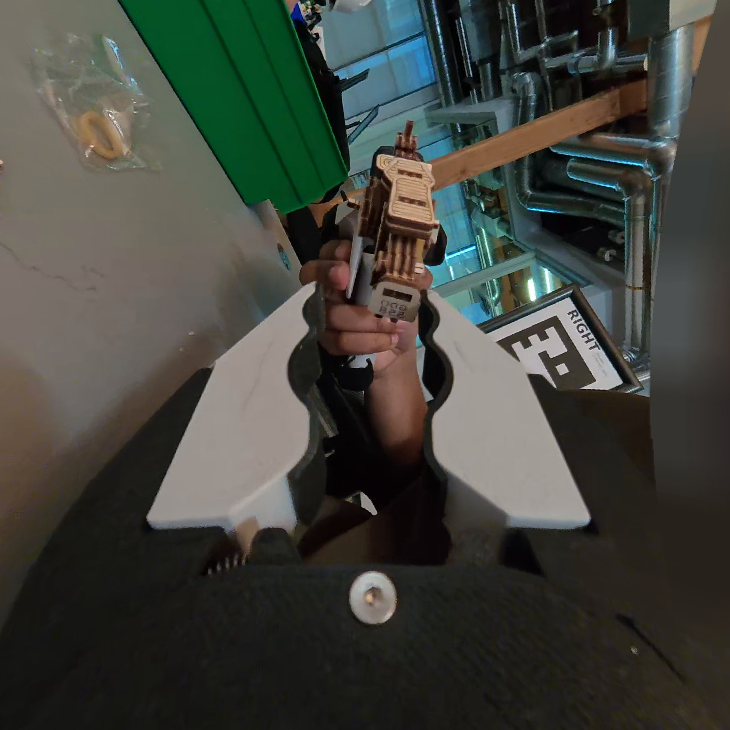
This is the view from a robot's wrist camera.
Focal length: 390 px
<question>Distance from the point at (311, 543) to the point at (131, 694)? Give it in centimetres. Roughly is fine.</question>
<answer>23 centimetres</answer>
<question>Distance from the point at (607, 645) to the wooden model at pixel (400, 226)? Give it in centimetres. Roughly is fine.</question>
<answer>11 centimetres</answer>
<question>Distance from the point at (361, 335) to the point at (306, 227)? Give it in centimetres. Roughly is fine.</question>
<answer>139 centimetres</answer>
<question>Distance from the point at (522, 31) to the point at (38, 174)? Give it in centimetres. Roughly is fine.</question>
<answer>484 centimetres</answer>
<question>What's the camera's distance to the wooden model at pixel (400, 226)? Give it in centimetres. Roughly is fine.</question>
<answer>12 centimetres</answer>
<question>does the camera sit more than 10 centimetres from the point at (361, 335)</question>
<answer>yes</answer>
